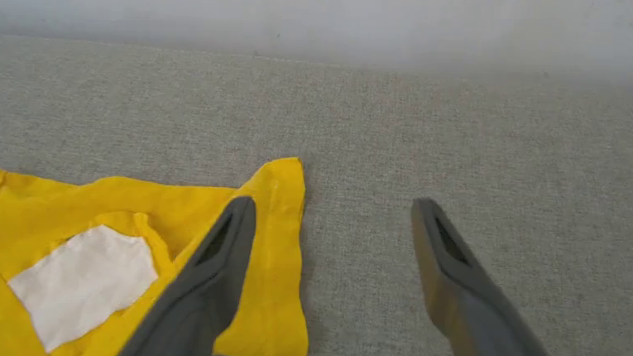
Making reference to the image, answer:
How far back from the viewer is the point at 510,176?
24.5cm

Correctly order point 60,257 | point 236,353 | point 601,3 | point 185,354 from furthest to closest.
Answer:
1. point 601,3
2. point 60,257
3. point 236,353
4. point 185,354

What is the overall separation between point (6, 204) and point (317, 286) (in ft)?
0.577

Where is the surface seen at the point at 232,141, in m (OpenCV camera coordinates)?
(-0.054, -0.024, 0.260)

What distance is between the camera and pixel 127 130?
267 millimetres

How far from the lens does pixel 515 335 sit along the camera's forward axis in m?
0.069

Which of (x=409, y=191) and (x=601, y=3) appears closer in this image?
(x=409, y=191)

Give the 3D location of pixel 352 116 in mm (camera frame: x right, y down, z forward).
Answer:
(24, -41, 272)

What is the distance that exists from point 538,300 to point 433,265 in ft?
0.513

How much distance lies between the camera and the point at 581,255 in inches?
8.65

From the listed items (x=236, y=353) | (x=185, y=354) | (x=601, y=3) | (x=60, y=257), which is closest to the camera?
(x=185, y=354)

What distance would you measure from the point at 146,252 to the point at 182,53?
0.542ft

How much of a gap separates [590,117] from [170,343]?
302 millimetres

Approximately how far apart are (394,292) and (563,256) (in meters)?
0.098

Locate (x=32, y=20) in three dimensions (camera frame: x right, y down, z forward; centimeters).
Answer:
(-31.5, -17.5, 44.8)

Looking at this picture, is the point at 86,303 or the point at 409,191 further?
the point at 409,191

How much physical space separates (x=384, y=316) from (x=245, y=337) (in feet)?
0.220

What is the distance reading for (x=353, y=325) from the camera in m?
0.202

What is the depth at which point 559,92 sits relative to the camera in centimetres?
28.6

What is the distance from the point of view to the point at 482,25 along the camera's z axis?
349mm

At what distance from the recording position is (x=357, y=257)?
0.219 meters

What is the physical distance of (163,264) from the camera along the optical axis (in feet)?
0.691

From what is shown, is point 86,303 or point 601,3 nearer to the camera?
point 86,303
